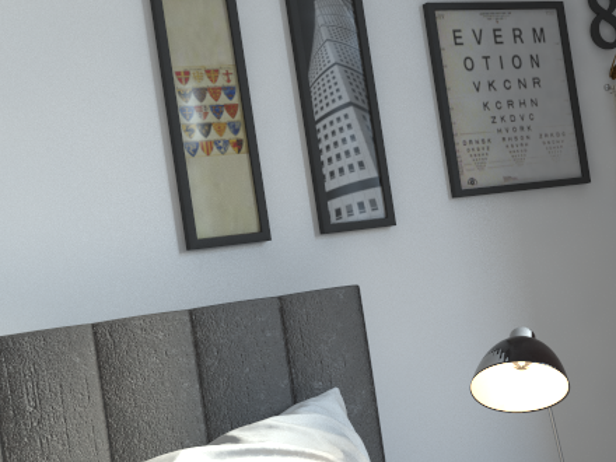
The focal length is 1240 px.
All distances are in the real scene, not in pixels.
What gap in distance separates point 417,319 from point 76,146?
761 mm

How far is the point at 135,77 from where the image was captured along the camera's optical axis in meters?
2.33

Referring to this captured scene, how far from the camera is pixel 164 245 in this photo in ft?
7.60

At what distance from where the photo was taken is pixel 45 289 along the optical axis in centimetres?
221

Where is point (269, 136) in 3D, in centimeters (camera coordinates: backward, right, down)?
(-243, -7, -18)

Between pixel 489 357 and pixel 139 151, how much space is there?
2.61ft

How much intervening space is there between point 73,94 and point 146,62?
0.15 m

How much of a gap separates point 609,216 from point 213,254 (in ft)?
3.15

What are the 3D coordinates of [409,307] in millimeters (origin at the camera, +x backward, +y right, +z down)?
(-2522, 207, 156)

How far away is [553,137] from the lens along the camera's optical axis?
2.72 m

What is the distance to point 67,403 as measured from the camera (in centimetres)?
204

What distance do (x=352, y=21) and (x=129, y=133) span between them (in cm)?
53

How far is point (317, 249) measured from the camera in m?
2.45

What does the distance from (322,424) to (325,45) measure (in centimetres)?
81

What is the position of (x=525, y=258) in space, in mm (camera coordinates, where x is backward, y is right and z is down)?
(-2661, 472, 59)

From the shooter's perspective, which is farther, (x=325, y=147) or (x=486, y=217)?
(x=486, y=217)

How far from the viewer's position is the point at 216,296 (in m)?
2.35

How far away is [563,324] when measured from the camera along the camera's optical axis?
2.68 meters

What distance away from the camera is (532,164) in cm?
269

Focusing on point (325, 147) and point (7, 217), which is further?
point (325, 147)

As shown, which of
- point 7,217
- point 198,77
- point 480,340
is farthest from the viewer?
point 480,340

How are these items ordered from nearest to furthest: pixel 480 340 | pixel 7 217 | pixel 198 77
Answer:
1. pixel 7 217
2. pixel 198 77
3. pixel 480 340
